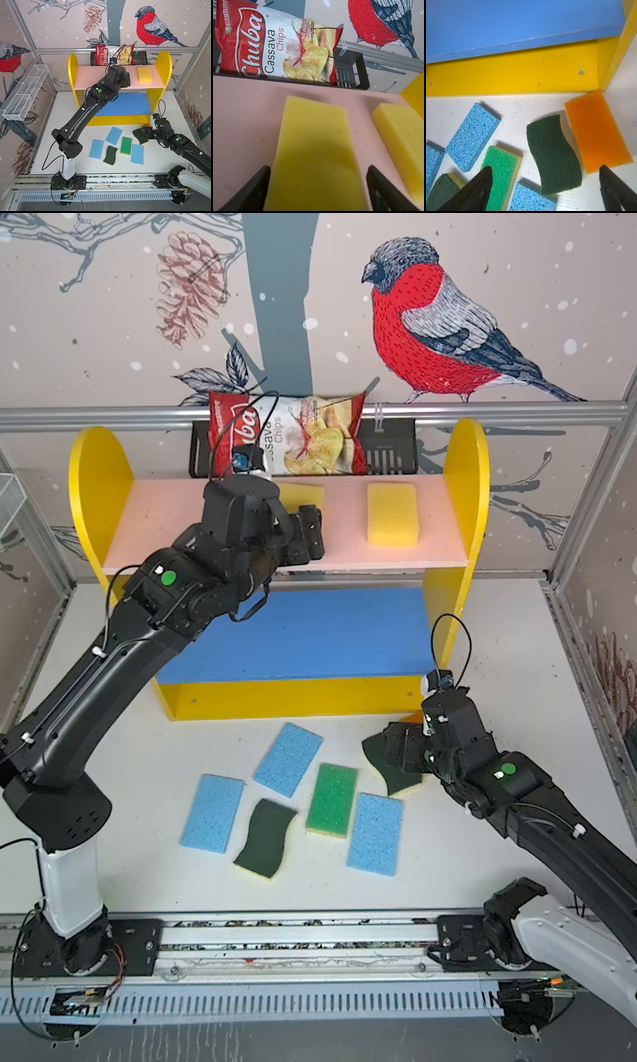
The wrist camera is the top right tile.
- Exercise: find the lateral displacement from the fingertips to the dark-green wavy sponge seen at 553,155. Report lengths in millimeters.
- Close to 14 millimeters to the right.
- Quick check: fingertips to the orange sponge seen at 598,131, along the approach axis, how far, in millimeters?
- 89 millimeters.
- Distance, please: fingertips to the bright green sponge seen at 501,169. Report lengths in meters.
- The bright green sponge seen at 501,169 is 0.158 meters away.
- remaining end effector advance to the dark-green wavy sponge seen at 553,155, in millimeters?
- I'd say 76 millimeters.
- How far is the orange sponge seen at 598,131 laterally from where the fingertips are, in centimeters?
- It's 8.8 centimeters to the right.
